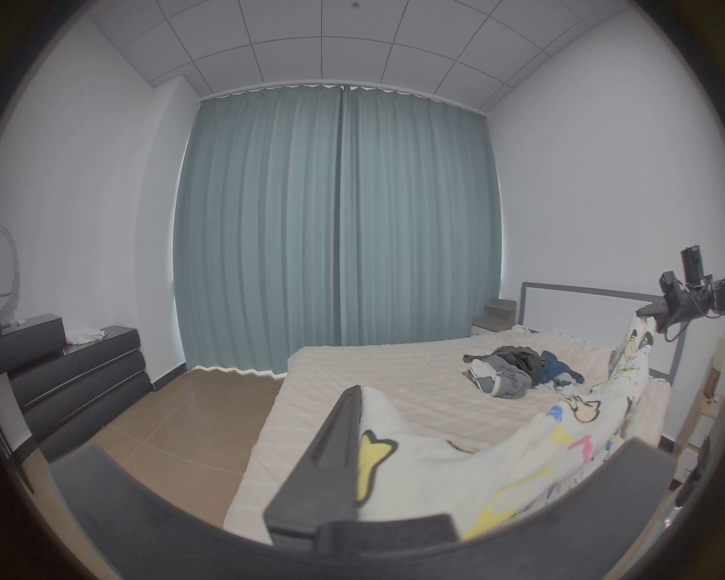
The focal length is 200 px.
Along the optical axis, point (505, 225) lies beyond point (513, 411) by one hundred nineteen centimetres.
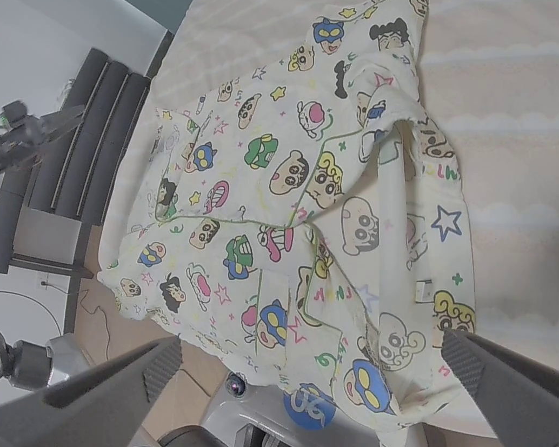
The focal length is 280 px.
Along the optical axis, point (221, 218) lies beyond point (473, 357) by twenty-six centimetres.
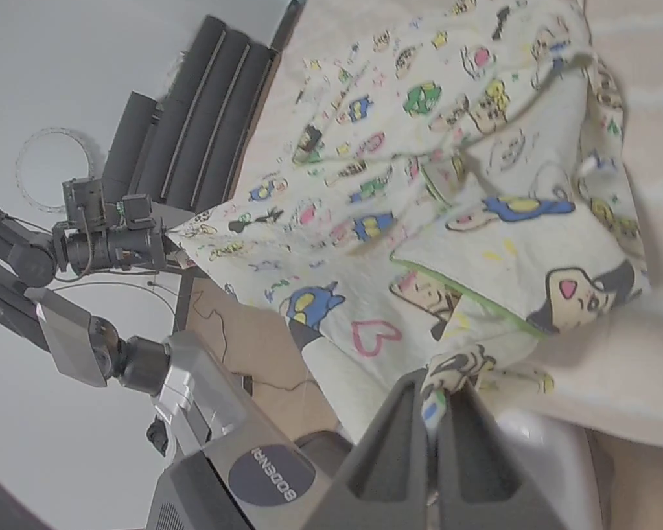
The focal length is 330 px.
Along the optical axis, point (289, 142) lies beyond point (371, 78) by seventeen centimetres.
